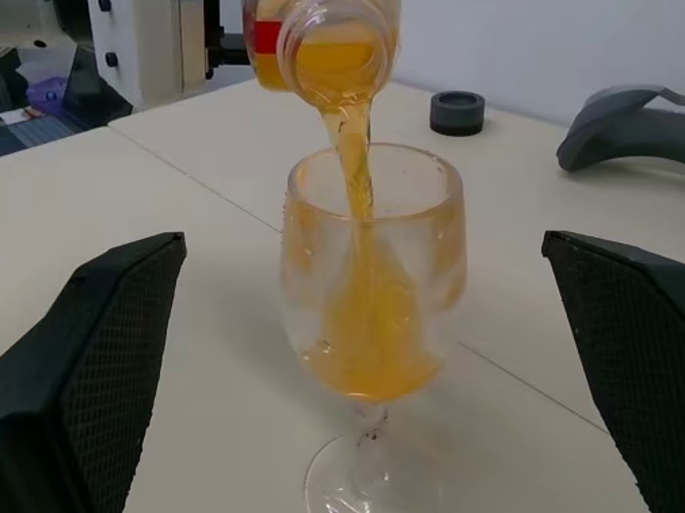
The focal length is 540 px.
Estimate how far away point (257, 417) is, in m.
0.305
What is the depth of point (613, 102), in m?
0.476
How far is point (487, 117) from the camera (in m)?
0.677
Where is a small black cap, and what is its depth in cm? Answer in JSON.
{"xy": [459, 113], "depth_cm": 62.5}
